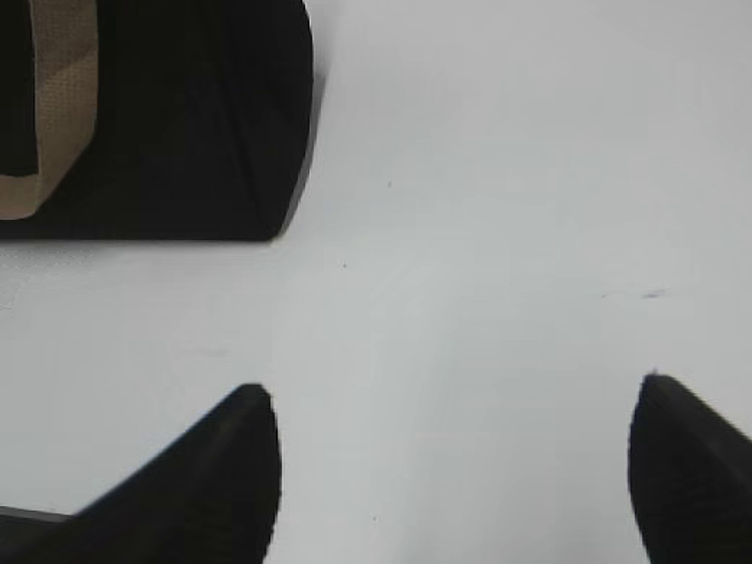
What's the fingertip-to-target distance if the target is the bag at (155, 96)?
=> Approximately 0.300 m.
